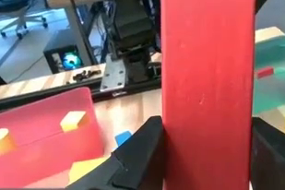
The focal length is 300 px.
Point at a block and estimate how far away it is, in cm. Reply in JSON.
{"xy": [209, 50], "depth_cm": 9.5}
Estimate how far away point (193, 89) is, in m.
0.10
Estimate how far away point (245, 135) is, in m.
0.10
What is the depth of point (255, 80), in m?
0.45
